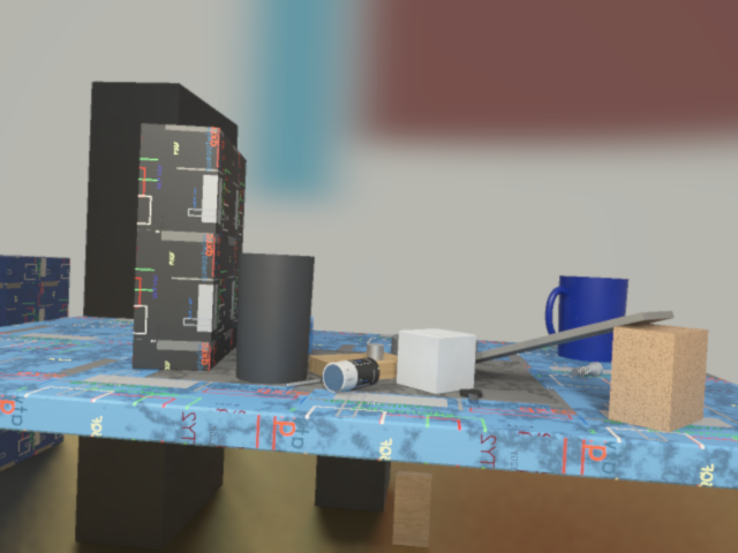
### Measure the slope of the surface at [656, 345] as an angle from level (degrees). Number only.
90

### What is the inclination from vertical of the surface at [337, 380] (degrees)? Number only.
0

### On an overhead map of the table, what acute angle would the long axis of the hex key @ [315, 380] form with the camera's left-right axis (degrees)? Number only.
46

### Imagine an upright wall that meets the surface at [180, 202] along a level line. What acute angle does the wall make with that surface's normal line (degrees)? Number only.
90

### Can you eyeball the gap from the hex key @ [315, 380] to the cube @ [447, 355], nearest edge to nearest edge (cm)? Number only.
7.0

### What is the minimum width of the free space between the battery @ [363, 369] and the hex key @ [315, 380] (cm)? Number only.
2.1

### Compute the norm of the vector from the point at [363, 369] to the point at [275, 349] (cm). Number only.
8.2

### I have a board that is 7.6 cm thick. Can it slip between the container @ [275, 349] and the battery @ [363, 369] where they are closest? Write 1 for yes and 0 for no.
0

